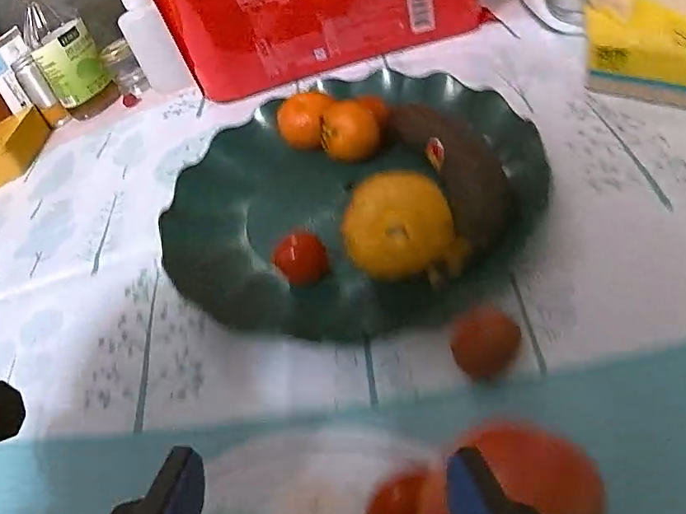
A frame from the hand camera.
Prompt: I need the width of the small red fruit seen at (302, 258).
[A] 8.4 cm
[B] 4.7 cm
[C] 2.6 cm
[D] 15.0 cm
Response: [C]

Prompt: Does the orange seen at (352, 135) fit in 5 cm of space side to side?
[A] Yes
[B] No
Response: [A]

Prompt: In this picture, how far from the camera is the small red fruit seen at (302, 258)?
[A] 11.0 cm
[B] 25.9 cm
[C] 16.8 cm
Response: [B]

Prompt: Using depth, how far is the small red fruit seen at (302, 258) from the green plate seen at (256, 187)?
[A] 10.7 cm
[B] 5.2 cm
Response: [A]

